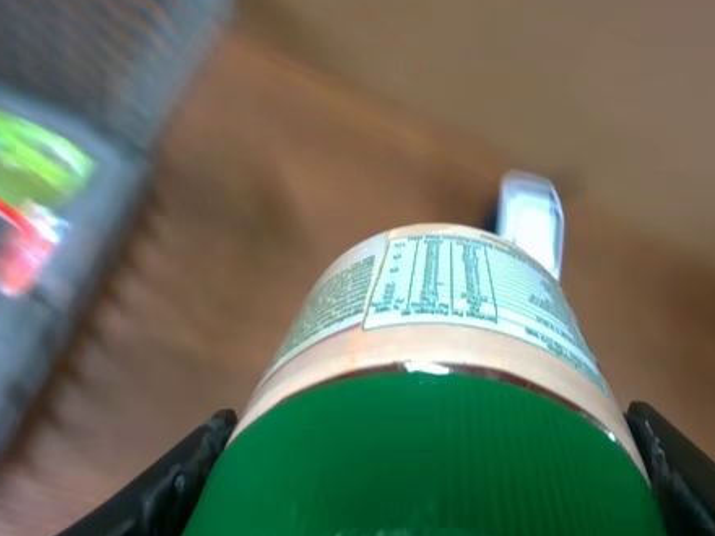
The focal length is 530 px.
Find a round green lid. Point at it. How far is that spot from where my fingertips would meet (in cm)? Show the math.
Where the fingertips would meet: at (429, 437), depth ≈ 9.5 cm
Round green lid: at (394, 453), depth ≈ 5.9 cm
Ahead = object depth − fingertip depth = 5.9 − 9.5 = -3.6 cm
Right of the fingertips ≈ -0.4 cm
Down from the fingertips ≈ -1.1 cm
Distance = √(ahead² + right² + down²) = √((-3.6)² + (-0.4)² + (-1.1)²) = 3.8 cm
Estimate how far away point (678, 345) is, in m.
0.81
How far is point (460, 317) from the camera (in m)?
0.08
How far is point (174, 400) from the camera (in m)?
0.48
